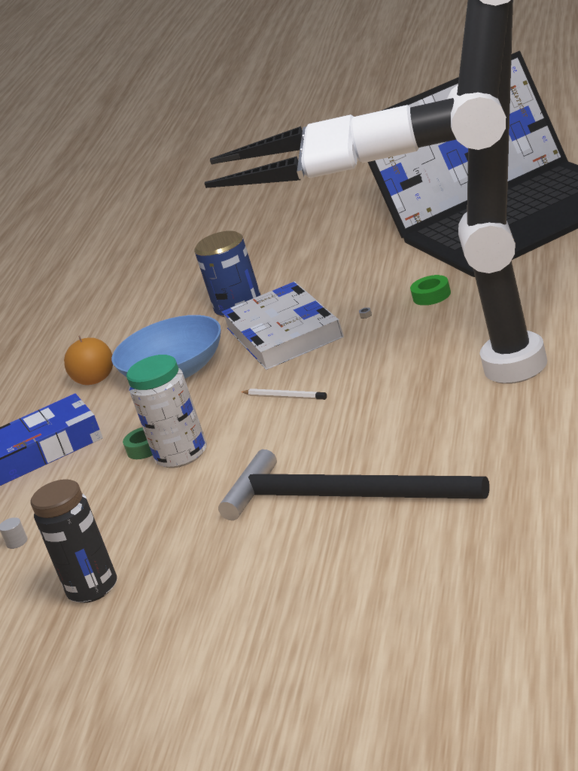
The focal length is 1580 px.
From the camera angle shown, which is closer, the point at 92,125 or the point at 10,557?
the point at 10,557

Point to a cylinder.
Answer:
(13,533)

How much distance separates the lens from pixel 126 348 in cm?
225.2

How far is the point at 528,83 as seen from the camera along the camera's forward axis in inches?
96.97

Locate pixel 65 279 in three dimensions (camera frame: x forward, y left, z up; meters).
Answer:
(2.644, 0.374, 0.177)

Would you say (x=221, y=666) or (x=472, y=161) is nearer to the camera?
(x=221, y=666)

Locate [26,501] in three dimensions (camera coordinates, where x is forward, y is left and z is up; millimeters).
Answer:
(2013, 335, -149)

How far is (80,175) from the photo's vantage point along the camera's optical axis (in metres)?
3.108

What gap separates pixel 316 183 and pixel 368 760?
146.7 cm

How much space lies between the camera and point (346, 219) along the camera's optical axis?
254.2cm

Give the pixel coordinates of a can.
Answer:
(226, 270)

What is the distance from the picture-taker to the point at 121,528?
189.2cm

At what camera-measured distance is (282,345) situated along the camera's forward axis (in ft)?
7.057

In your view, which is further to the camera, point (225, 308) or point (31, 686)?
point (225, 308)

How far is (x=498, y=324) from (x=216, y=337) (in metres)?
0.441

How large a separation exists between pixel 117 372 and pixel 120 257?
1.447ft

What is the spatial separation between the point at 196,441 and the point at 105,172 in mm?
1228

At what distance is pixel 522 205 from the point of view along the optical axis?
2.369 metres

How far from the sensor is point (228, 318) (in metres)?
2.263
